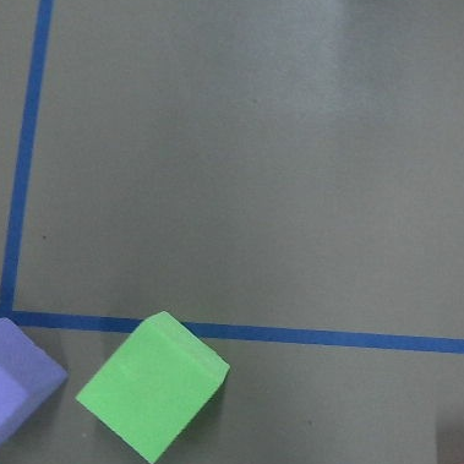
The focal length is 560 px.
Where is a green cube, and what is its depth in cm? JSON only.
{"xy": [159, 378], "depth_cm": 33.0}
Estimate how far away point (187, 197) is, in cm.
39.6
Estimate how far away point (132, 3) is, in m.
0.402
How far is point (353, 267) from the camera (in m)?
0.397
